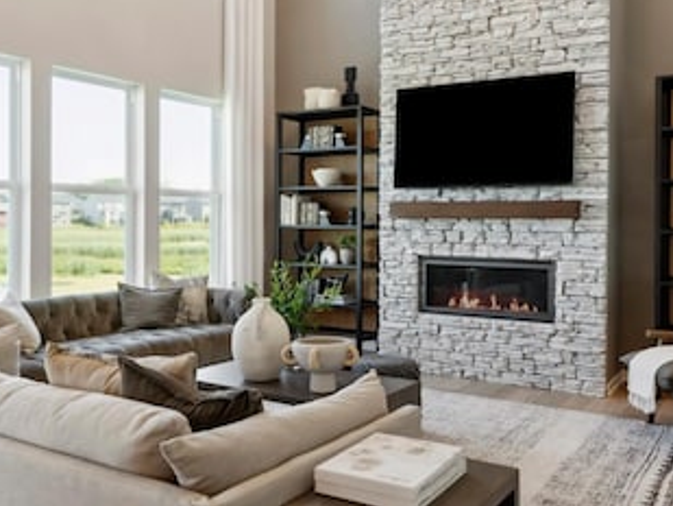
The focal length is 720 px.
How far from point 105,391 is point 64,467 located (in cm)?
38

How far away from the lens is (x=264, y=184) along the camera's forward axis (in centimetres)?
718

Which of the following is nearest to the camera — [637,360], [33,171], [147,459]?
[147,459]

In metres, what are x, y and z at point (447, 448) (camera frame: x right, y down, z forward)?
(0.29, 0.50, 1.86)

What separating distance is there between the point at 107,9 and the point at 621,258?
14.9 ft

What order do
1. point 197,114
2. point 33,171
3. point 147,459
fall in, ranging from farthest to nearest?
1. point 197,114
2. point 33,171
3. point 147,459

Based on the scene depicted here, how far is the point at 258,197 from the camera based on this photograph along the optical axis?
700 cm

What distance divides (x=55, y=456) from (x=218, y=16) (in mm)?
5697

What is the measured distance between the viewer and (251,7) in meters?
6.98

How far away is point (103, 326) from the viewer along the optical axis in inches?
207

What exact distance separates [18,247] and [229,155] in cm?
222

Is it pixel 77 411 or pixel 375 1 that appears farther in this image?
pixel 375 1

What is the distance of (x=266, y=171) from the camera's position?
7.26m

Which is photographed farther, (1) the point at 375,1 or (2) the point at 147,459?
(1) the point at 375,1

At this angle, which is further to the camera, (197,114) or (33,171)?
(197,114)

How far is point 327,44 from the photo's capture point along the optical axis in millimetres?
7070

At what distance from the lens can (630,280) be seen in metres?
5.64

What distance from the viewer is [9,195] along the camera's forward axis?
17.1 feet

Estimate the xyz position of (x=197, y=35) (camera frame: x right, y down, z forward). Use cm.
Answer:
(-127, -199, 654)

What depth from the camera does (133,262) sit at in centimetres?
607

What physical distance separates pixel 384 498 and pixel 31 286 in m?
4.37

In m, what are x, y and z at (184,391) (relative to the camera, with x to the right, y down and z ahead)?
(-0.42, 0.38, 1.98)

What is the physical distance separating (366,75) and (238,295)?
2574 mm
